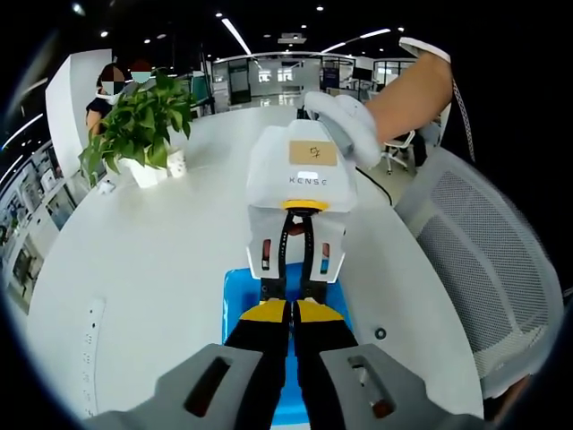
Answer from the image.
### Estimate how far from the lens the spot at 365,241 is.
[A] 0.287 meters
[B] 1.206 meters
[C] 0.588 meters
[A] 0.287 meters

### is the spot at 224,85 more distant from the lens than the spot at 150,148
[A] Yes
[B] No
[A] Yes

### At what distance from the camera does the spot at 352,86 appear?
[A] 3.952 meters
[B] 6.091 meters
[A] 3.952 meters

